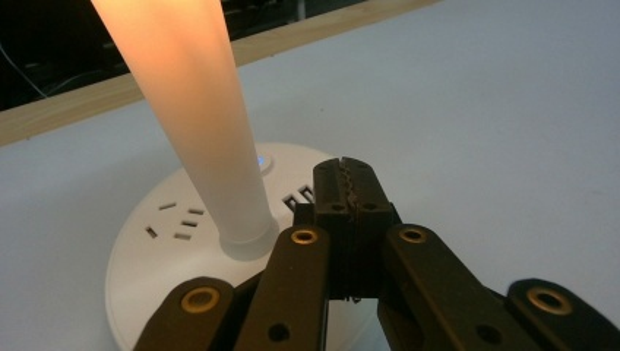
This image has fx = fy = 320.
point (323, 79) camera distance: 26.1 centimetres.
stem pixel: (196, 125)
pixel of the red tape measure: Not in frame.
